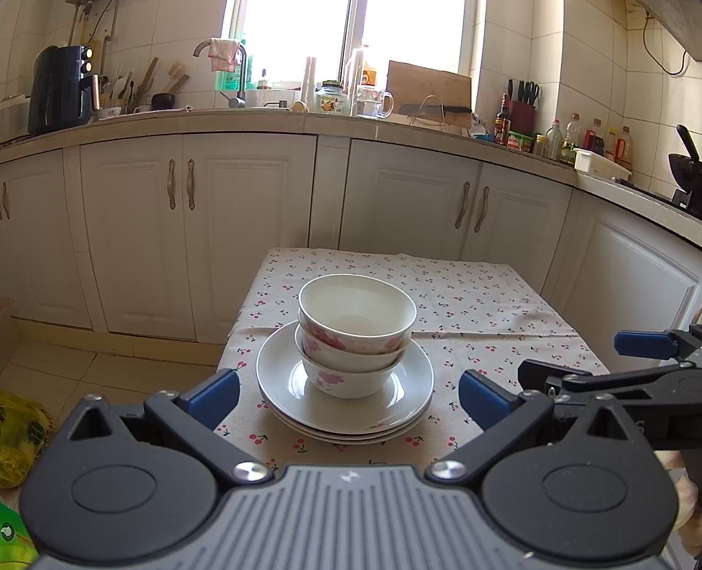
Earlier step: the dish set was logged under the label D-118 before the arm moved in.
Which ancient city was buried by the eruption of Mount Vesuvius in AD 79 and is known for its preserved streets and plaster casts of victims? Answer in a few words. Pompeii
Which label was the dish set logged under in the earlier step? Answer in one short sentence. The dish set was logged under the label D-118.
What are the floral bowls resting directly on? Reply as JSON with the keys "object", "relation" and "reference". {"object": "floral bowls", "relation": "on", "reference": "white plates"}
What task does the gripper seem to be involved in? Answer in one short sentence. It seems to be stacking or unstacking dishes on a small table in a kitchen.
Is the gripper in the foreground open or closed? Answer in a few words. Open, jaws apart
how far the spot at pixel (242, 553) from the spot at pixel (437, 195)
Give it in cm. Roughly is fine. Roughly 97 centimeters in a straight line.
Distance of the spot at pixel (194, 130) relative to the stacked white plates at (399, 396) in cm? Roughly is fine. I'd say 79 centimeters.
